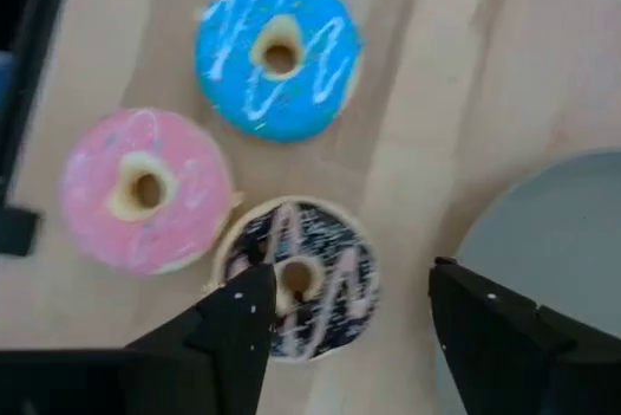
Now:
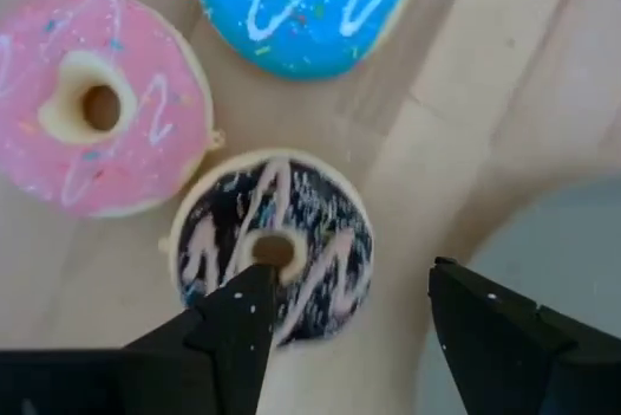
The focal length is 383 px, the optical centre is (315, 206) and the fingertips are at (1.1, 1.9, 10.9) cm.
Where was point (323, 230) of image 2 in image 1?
[331, 252]
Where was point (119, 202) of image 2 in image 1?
[171, 258]
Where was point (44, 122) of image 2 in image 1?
[111, 208]
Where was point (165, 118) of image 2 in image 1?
[198, 189]
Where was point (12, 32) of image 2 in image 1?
[85, 149]
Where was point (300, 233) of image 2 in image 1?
[313, 258]
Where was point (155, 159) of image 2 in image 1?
[194, 220]
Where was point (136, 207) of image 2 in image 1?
[184, 259]
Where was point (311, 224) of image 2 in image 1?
[321, 249]
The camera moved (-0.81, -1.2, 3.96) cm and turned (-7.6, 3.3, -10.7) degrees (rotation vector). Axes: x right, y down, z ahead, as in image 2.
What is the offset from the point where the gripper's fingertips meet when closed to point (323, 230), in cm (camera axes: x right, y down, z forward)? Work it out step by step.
Same point in image 1: (331, 252)
Lens distortion: small
With the camera's turn undone = (331, 252) rotated by (7.6, -3.3, 10.7) degrees = (305, 201)
Parallax in y = 201 - 230 = -29 px
Pixels from centre = 201 - 206 = -5 px
Depth = (focal length * move down - pixels from centre * move ahead) / parallax = (383 * (-1.2) - (-5) * 3.96) / (-29) = (-459.6 - (-19.8)) / (-29) = -439.8 / (-29) = 15.2 cm
Right of the camera = (x - centre x) * depth / focal length = (323 - 315) * 15.2 / 383 = 0.3 cm
Down from the camera = (y - centre y) * depth / focal length = (230 - 206) * 15.2 / 383 = 1.0 cm
From the fingertips = (right, down, depth) - fingertips = (0.3, 1.0, 15.2) - (1.1, 1.9, 10.9) = (-0.8, -0.9, 4.3) cm
Between the fingers? no
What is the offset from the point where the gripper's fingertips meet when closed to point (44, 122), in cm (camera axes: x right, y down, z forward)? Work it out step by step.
Same point in image 1: (111, 208)
Lens distortion: small
With the camera's turn undone = (111, 208) rotated by (7.6, -3.3, 10.7) degrees = (87, 114)
Parallax in x = 87 - 44 = 43 px
Pixels from centre = 87 - 315 = -228 px
Depth = (focal length * move right - pixels from centre * move ahead) / parallax = (383 * (-0.81) - (-228) * 3.96) / 43 = (-310.23 - (-902.88)) / 43 = 592.65 / 43 = 13.8 cm
Right of the camera ~ -9.9 cm
Down from the camera ~ -3.1 cm
From the fingertips = (right, down, depth) - fingertips = (-9.9, -3.1, 13.8) - (1.1, 1.9, 10.9) = (-11.0, -5.0, 2.9) cm
Between the fingers? no
